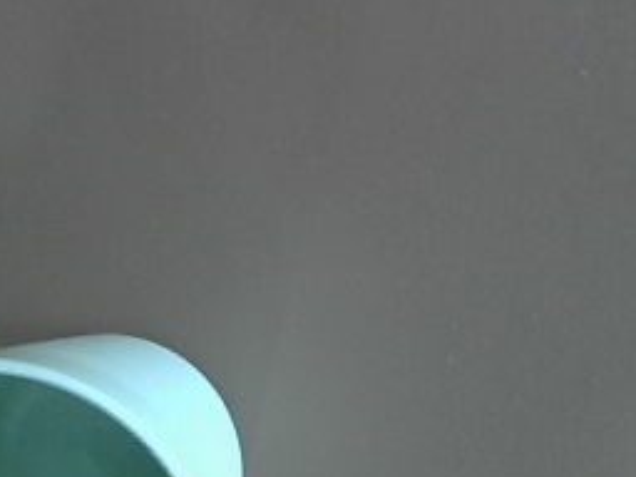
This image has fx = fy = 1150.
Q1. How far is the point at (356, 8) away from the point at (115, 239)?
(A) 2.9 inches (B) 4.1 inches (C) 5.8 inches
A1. (A)

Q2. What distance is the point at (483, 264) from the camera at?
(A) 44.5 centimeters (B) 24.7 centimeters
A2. (B)

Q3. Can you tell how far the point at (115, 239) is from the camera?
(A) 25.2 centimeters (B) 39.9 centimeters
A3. (A)

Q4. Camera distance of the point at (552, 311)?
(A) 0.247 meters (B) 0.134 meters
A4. (A)

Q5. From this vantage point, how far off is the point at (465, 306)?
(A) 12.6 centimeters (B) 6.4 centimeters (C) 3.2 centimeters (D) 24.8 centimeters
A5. (D)

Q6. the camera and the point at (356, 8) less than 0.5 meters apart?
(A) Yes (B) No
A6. (A)

